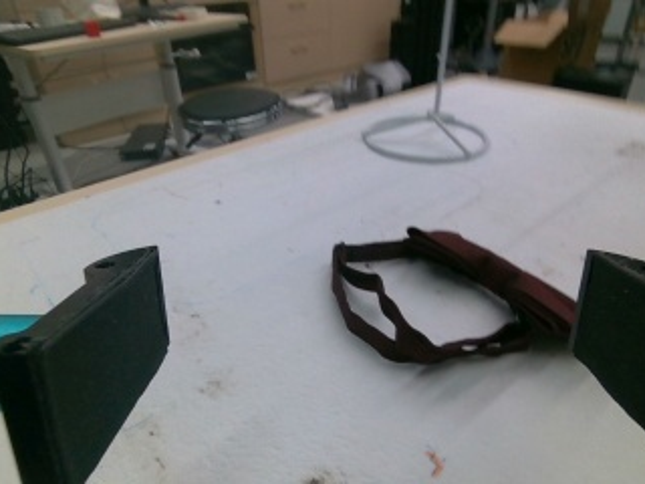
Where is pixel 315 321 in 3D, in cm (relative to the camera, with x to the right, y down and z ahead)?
(-0.4, 4.6, 25.4)

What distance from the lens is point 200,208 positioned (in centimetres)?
37.2

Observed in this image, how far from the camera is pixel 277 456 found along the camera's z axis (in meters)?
0.186

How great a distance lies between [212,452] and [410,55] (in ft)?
10.112

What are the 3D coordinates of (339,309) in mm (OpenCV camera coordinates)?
(10, 40, 262)

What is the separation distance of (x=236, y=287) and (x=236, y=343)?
0.164 ft

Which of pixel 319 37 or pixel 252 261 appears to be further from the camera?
pixel 319 37

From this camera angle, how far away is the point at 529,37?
2063mm

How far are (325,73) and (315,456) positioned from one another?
3.232 meters

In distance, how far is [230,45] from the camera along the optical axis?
267.2cm

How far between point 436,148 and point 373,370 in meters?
0.313

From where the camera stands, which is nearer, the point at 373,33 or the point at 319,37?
the point at 319,37

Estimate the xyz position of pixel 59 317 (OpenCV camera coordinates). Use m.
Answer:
(-0.038, 0.011, 0.062)

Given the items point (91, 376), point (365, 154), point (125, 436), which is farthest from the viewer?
point (365, 154)

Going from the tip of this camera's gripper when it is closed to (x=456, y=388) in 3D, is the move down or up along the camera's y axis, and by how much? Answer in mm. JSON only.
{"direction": "down", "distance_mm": 64}

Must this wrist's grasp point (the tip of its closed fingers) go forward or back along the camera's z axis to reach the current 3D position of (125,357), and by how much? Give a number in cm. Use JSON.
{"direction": "back", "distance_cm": 3.9}

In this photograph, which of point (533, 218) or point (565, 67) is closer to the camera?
point (533, 218)

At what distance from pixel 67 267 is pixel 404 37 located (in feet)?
10.205

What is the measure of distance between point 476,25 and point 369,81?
144.8 centimetres

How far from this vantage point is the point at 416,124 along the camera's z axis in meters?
0.538

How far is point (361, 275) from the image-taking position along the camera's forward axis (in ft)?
0.894

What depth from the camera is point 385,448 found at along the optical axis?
0.614 feet

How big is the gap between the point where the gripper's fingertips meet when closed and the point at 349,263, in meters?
0.186

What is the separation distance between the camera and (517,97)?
2.029ft

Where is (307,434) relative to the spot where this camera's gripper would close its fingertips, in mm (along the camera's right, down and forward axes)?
(-17, 78, 81)

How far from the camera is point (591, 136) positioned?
48.7 cm

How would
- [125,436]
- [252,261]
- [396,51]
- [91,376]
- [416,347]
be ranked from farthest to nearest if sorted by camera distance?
[396,51], [252,261], [416,347], [125,436], [91,376]
